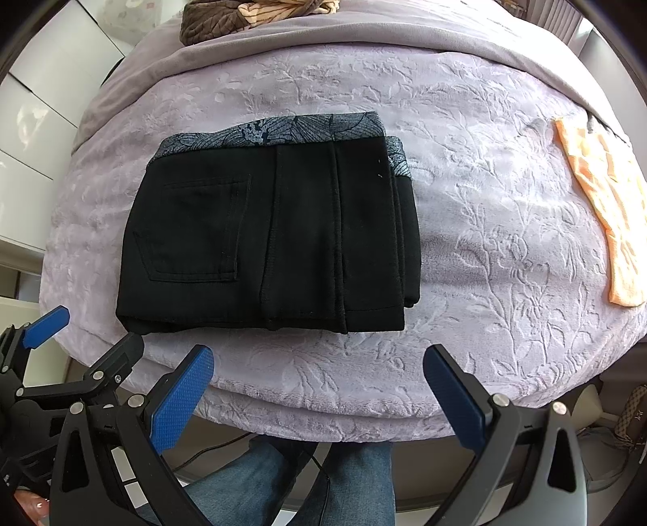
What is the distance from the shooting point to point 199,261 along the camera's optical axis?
7.60 inches

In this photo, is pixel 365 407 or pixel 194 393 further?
pixel 365 407

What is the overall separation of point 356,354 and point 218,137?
0.239m

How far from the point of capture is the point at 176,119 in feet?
0.994

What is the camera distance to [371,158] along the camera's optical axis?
0.611 feet

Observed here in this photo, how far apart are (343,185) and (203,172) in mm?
131

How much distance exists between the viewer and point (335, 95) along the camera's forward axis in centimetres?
27.8

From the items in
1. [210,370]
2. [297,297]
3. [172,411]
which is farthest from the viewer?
[297,297]

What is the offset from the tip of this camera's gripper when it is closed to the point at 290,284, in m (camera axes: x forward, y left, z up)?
(0.047, 0.021, 0.028)

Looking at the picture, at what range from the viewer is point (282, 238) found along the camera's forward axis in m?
0.189

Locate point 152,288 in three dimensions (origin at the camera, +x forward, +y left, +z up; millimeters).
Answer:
(191, 152, -14)

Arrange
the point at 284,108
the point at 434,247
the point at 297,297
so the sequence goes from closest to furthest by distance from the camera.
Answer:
the point at 297,297 < the point at 434,247 < the point at 284,108

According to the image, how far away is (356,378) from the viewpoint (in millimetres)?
200

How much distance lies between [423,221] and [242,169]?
0.587 feet

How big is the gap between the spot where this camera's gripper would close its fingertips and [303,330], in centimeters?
9.3

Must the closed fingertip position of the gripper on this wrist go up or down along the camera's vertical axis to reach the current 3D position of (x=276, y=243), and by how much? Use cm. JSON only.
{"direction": "up", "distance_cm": 5.9}

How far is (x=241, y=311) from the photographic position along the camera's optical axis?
0.599 ft

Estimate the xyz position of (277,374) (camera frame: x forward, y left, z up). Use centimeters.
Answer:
(20.5, 3.6, -9.0)

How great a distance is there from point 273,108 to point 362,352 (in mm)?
322

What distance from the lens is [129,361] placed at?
3.50 inches

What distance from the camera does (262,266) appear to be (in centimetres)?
18.6

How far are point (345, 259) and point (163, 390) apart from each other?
0.139m

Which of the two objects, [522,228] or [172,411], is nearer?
[172,411]

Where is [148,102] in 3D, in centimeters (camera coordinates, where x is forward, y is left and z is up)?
(32.6, 34.7, 34.6)

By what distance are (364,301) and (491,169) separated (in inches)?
9.49

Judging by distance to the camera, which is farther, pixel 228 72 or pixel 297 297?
pixel 228 72

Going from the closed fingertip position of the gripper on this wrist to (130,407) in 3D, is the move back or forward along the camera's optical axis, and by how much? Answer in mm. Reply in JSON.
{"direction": "back", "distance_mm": 72}
